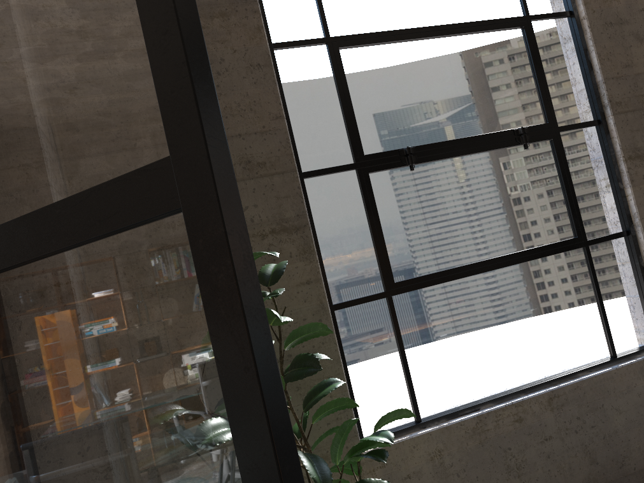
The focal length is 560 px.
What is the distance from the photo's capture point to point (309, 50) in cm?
270

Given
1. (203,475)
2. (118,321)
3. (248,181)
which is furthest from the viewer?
(248,181)

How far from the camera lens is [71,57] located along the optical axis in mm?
590

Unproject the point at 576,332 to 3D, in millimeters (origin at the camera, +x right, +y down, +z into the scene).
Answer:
(1316, 472, 2914)

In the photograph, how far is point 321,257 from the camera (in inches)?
101

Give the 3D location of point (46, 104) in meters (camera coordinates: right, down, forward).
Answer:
(-0.30, -0.15, 0.61)

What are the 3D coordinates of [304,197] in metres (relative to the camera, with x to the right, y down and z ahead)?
(-0.08, -0.20, 2.54)

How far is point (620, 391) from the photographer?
113 inches

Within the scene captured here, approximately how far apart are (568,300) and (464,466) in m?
1.02

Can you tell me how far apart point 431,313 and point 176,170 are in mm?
2331

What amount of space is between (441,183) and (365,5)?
0.96 meters

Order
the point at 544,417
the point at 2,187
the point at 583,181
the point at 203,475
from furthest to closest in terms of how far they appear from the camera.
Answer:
the point at 583,181 > the point at 544,417 > the point at 2,187 > the point at 203,475

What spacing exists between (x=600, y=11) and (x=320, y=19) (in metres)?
1.59

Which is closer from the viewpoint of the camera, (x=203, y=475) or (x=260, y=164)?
(x=203, y=475)

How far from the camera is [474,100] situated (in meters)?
2.91

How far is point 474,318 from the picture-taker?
277 cm

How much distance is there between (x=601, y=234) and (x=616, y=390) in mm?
810

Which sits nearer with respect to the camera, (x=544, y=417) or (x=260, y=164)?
(x=260, y=164)

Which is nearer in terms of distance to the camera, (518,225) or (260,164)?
(260,164)

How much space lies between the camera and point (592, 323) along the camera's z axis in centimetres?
295

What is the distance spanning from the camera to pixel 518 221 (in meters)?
2.90

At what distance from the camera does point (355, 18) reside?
278 cm

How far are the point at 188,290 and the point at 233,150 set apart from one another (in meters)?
2.00
